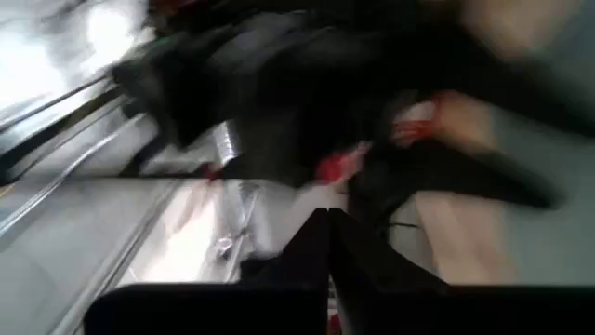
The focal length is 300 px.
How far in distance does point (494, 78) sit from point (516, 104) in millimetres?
16

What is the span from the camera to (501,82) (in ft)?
0.436

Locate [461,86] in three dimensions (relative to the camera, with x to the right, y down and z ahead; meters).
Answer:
(0.073, -0.037, 0.133)

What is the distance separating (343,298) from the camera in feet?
0.268

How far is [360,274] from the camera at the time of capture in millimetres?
67

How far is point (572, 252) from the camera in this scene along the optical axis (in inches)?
6.29

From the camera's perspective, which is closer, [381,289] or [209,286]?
[209,286]

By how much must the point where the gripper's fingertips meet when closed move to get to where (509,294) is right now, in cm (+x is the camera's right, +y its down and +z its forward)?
(1.4, -0.4, -7.5)

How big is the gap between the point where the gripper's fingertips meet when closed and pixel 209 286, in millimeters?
77

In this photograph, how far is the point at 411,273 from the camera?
0.202 feet

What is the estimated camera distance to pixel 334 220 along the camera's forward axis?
93 millimetres

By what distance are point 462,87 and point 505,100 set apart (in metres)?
0.020

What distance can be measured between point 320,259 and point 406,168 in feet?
0.360

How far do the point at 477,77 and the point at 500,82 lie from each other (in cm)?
1.0

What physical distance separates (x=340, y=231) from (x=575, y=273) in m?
0.160

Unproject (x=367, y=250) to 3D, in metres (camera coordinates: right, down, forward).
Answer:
(0.016, 0.019, 0.072)

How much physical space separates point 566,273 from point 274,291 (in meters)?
0.203

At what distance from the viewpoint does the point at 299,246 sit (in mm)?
74

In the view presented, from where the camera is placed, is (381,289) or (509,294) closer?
(509,294)

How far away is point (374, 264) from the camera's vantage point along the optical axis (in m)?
0.065

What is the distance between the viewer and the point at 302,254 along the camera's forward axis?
69mm

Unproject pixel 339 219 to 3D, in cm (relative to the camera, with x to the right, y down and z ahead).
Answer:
(1.3, 1.5, 9.4)
